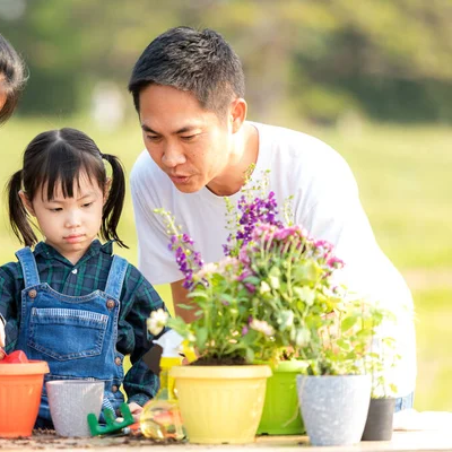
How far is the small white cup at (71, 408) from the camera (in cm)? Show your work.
Endpoints: (74, 379), (74, 437)
True size ~ 12.3 cm
Apparent size = 437 - 379 = 58 px
Focal length ~ 2030 px
Depth = focal length * true size / apparent size = 2030 * 12.3 / 58 = 430.5 cm
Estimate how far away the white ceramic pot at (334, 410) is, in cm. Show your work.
Endpoints: (298, 399), (370, 399)
True size ~ 13.6 cm
Apparent size = 370 - 298 = 72 px
Depth = focal length * true size / apparent size = 2030 * 13.6 / 72 = 383.4 cm
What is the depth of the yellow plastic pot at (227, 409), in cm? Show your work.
Endpoints: (170, 375), (271, 375)
True size ~ 19.4 cm
Apparent size = 271 - 170 = 101 px
Depth = focal length * true size / apparent size = 2030 * 19.4 / 101 = 389.9 cm
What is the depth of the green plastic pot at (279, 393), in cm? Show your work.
Endpoints: (283, 360), (281, 435)
True size ~ 15.2 cm
Apparent size = sqrt((283 - 281)**2 + (435 - 360)**2) = 75 px
Depth = focal length * true size / apparent size = 2030 * 15.2 / 75 = 411.4 cm
